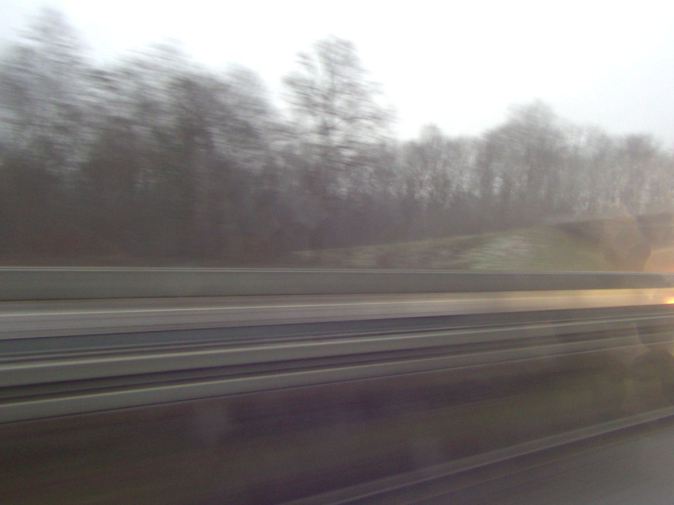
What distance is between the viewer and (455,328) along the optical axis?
4498 millimetres

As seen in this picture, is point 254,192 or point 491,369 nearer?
point 491,369

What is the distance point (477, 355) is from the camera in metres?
4.48

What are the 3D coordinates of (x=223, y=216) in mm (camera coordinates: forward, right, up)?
(45883, -10561, 3238)

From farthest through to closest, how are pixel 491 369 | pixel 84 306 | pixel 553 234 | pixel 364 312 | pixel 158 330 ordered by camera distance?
pixel 553 234, pixel 491 369, pixel 364 312, pixel 158 330, pixel 84 306

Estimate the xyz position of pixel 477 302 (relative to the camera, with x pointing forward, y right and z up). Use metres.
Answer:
(4.78, 1.39, -0.47)

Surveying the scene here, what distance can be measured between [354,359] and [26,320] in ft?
7.38

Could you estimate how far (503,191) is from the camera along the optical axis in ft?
136

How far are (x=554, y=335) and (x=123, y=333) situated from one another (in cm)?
420

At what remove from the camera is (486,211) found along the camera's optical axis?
42.0 m

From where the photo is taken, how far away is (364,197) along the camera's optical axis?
49588 millimetres

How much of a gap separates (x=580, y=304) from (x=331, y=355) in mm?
4377

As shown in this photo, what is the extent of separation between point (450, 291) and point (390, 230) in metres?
59.9

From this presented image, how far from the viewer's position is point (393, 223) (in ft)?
257

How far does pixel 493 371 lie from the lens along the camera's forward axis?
18.3 feet

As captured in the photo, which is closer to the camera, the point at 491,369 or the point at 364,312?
the point at 364,312

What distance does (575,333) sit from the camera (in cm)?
528

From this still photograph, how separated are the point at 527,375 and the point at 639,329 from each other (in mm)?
1720

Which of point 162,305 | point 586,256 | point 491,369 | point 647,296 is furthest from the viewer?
point 586,256

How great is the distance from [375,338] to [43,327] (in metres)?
2.33

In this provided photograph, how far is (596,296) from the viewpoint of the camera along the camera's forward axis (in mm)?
6136

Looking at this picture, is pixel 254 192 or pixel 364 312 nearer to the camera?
pixel 364 312

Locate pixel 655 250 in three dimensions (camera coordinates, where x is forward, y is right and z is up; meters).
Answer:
(40.81, 27.14, 0.15)
